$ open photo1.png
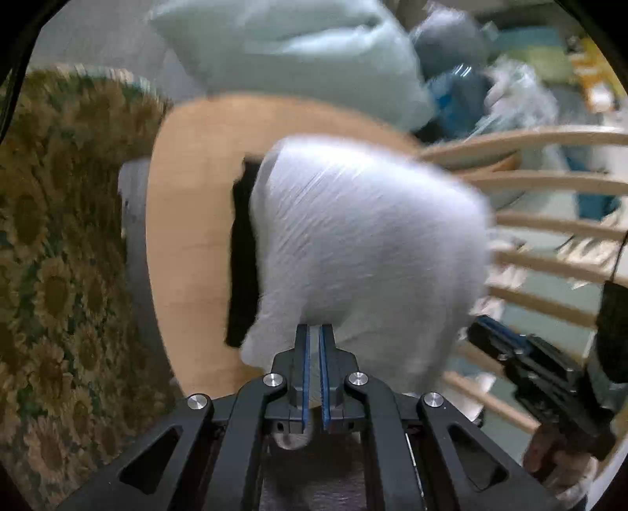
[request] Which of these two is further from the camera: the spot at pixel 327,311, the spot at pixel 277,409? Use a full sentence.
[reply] Between the spot at pixel 327,311 and the spot at pixel 277,409, the one lying at greater depth is the spot at pixel 327,311.
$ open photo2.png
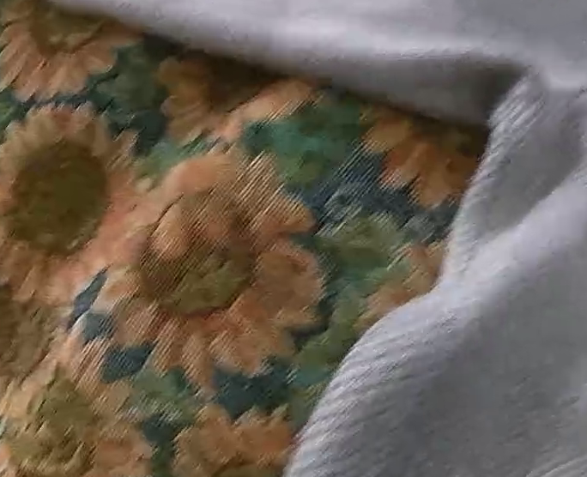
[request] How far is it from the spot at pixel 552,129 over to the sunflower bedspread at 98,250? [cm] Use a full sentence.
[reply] The distance separating the spot at pixel 552,129 and the sunflower bedspread at 98,250 is roughly 17.3 centimeters.
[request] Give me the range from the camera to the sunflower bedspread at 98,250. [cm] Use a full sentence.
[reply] The sunflower bedspread at 98,250 has a depth from the camera of 19.0 centimeters.
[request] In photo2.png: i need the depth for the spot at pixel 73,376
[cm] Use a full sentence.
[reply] The distance from the camera to the spot at pixel 73,376 is 17.8 centimeters.
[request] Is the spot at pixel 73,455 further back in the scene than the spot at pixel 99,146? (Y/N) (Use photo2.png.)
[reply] N.
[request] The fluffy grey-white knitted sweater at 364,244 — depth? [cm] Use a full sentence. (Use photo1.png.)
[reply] Judging by eye, the fluffy grey-white knitted sweater at 364,244 is 10.8 centimeters from the camera.
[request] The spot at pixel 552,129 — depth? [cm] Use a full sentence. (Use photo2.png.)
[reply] Seen from the camera, the spot at pixel 552,129 lies at a depth of 17.8 centimeters.
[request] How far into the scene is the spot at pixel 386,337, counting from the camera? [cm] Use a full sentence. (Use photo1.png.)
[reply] The photo places the spot at pixel 386,337 at a depth of 12.7 centimeters.
